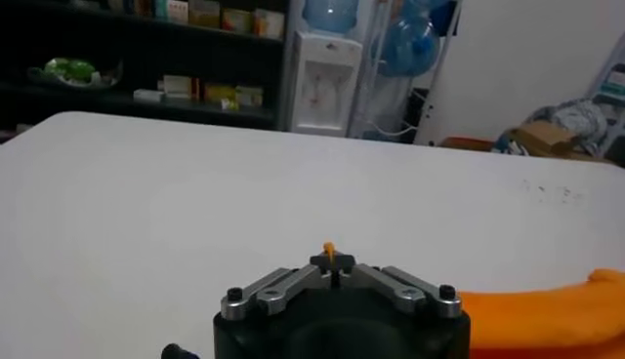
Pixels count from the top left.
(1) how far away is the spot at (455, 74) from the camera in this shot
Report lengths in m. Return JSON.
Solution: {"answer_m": 2.032}
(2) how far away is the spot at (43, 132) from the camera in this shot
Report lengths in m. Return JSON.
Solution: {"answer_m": 0.475}
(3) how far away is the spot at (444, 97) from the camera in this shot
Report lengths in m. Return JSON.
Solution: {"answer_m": 2.101}
